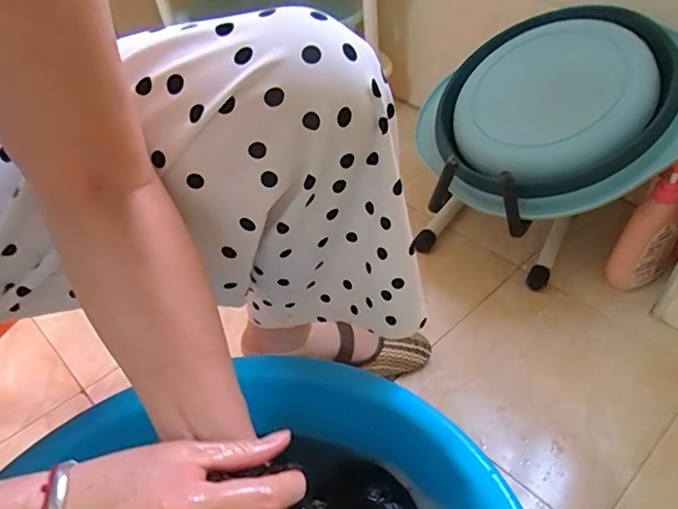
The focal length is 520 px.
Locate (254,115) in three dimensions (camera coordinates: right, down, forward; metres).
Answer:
(-0.051, -0.086, 0.337)

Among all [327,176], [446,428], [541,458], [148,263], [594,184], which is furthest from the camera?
[594,184]

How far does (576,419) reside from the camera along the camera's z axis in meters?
0.618

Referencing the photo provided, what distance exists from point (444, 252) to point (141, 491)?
0.667 metres

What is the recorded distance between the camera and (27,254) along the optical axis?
1.316ft

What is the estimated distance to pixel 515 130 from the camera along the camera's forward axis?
0.752 meters

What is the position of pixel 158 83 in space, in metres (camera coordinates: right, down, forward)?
(-0.111, -0.106, 0.346)

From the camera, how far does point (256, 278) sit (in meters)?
0.483

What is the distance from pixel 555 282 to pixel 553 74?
0.316 m

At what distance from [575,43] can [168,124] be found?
2.139ft

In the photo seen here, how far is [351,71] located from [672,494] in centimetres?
56.7

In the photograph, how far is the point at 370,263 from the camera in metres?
0.451

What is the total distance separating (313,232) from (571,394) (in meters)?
0.447

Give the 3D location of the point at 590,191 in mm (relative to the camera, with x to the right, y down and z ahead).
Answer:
(327, -81, 649)

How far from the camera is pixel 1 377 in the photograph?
29.65 inches

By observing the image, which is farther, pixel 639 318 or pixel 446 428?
pixel 639 318

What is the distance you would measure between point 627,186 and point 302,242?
0.467 metres

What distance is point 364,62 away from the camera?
0.345 meters

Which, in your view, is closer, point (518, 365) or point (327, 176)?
point (327, 176)

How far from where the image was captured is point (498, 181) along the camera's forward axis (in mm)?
684

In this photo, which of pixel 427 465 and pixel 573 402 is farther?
pixel 573 402

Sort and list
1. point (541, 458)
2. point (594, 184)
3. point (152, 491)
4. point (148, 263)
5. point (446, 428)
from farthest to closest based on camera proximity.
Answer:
1. point (594, 184)
2. point (541, 458)
3. point (446, 428)
4. point (148, 263)
5. point (152, 491)

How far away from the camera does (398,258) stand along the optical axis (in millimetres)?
425
